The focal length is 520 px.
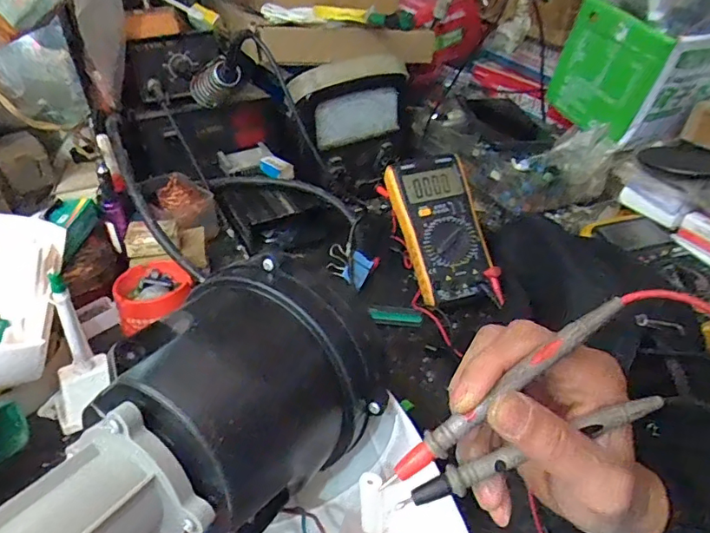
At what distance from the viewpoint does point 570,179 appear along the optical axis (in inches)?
24.01

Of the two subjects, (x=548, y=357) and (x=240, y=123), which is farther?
(x=240, y=123)

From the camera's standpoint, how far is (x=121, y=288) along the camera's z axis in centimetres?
54.2

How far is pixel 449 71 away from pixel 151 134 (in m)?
0.437

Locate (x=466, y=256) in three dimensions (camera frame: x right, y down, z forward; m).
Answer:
(0.118, -0.011, 0.552)

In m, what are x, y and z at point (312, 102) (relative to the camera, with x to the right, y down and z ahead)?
(-0.053, -0.206, 0.658)

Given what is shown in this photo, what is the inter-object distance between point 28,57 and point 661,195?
103.6 centimetres

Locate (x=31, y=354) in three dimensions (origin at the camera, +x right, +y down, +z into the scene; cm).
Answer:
(-22.7, 6.2, 36.6)

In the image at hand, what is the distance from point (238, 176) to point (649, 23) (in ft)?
1.662

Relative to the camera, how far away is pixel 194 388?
0.241 metres

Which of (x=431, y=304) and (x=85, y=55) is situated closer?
(x=431, y=304)

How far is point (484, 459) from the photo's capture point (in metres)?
0.246

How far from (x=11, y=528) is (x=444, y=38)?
81.0 cm

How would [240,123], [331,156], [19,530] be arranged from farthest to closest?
1. [240,123]
2. [331,156]
3. [19,530]

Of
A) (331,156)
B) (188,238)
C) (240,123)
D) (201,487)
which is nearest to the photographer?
(201,487)

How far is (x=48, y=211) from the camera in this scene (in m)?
0.584

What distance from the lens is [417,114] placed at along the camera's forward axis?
31.00 inches

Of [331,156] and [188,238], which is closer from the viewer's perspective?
[188,238]

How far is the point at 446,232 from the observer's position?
0.560 m

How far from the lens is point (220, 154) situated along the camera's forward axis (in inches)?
28.78

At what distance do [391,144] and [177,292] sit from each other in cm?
37.3

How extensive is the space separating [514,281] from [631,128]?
235 millimetres

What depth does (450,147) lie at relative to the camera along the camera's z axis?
70.3cm
